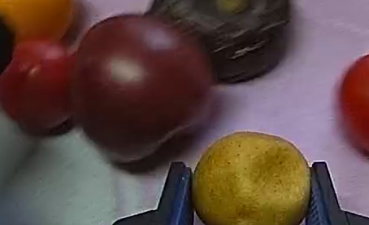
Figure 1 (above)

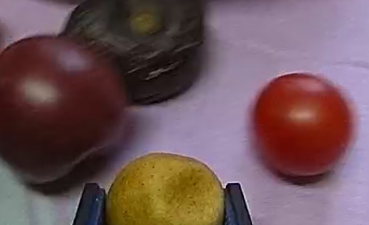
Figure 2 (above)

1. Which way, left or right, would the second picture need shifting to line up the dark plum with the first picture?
Right.
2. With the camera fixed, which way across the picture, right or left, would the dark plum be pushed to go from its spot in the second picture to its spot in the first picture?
Right.
